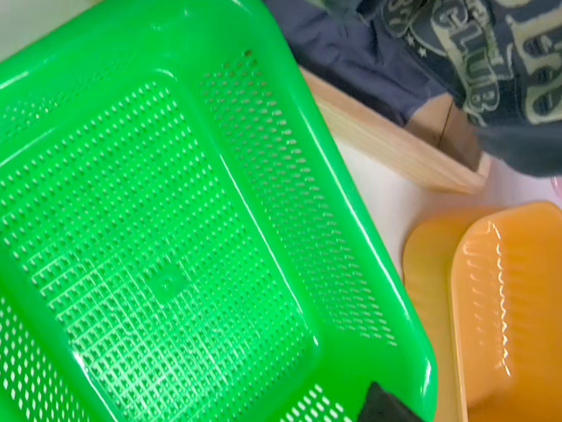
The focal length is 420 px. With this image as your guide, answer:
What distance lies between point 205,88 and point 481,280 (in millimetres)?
382

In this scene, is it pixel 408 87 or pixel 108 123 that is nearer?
pixel 108 123

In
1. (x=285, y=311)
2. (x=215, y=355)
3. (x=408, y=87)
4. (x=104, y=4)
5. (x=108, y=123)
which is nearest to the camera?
(x=104, y=4)

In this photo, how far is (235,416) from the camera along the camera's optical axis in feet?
1.276

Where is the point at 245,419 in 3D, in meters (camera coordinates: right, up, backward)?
(-0.036, -0.174, -0.393)

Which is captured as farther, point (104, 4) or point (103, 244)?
point (103, 244)

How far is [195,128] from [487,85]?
0.642 feet

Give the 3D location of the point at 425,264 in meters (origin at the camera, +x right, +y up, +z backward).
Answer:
(0.127, -0.045, -0.455)

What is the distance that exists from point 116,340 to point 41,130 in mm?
167

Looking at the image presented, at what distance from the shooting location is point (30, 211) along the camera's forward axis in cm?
27.3

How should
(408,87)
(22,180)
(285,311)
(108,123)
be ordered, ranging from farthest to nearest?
1. (408,87)
2. (285,311)
3. (108,123)
4. (22,180)

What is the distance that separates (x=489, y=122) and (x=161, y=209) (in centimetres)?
22.8

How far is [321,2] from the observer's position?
246mm

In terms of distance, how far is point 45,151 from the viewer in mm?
275

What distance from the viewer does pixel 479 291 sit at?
545mm

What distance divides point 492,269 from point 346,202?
0.308 meters

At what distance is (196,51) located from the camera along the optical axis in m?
0.295

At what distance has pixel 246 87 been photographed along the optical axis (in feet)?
0.973

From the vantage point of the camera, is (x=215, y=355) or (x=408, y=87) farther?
(x=408, y=87)

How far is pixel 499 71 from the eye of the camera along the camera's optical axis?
0.283 meters

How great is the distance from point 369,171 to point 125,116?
24.7cm

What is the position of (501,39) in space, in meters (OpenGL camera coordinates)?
(0.117, 0.091, -0.273)

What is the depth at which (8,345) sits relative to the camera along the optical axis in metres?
0.233
